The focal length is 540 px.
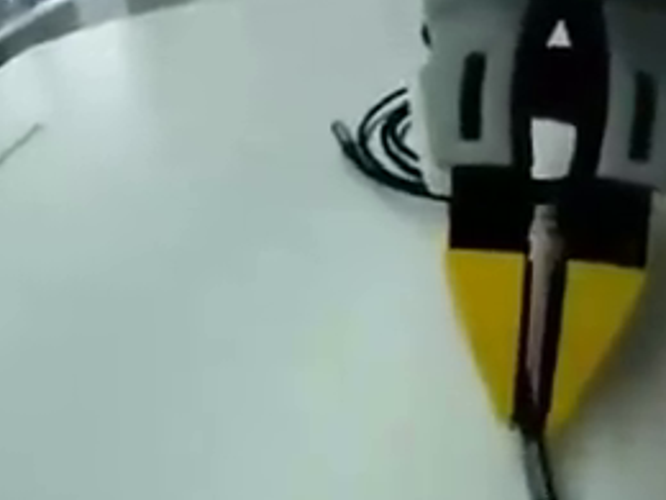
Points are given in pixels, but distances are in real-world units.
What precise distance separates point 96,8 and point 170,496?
3433 millimetres

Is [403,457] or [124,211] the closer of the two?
[403,457]

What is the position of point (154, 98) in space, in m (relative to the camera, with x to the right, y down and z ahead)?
(-0.171, -0.139, 0.468)

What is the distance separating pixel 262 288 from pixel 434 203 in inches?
3.54

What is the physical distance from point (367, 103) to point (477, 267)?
247 millimetres

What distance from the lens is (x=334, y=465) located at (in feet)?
0.516

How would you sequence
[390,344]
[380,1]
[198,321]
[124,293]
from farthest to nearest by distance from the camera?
[380,1] → [124,293] → [198,321] → [390,344]

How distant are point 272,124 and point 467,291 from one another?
255 millimetres

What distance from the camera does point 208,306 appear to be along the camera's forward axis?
0.227 meters

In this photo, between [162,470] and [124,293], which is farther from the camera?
[124,293]

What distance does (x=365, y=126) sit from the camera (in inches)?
12.39

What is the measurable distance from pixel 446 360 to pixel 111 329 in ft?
0.495

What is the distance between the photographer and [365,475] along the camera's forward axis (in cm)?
15.2

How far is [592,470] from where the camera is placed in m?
0.135

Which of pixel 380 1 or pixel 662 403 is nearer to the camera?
pixel 662 403

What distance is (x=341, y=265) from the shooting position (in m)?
0.230

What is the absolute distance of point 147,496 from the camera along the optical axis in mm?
161

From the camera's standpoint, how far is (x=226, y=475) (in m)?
0.162

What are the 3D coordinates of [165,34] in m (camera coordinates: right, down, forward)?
(-0.257, -0.304, 0.706)

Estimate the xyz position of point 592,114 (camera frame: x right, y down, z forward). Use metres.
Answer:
(0.072, -0.042, 0.140)

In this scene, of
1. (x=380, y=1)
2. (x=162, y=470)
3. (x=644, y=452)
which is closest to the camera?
(x=644, y=452)

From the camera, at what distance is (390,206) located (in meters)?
0.258

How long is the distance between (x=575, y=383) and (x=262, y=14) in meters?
0.658
